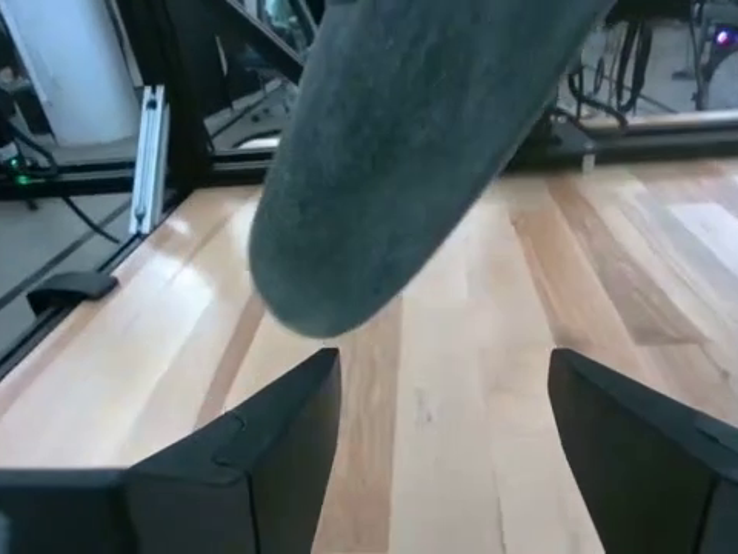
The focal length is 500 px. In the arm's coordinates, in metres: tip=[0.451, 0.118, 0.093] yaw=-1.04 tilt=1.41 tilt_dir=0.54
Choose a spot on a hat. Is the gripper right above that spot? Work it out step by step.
Hat: pixel (397, 139)
Spot straight below the gripper: (448, 366)
Error right in the picture ≈ -0.009 m
Error up in the picture ≈ -0.004 m
Picture right, in the arm's axes = (cos(yaw), sin(yaw)) = (cos(-1.04), sin(-1.04)) = (0.506, -0.862)
Picture up, in the arm's axes = (-sin(yaw), cos(yaw)) = (0.862, 0.506)
Move = error right · picture right + error up · picture up = -0.009 · (0.506, -0.862) + (-0.004) · (0.862, 0.506) = (-0.008, 0.006) m
Target = tip + move = (0.451, 0.118) + (-0.008, 0.006) = (0.443, 0.124) m
Distance to move = √((-0.008)² + 0.006²) = 0.010 m
Lined up (within 0.02 m)? 0.010 < 0.02, so yes
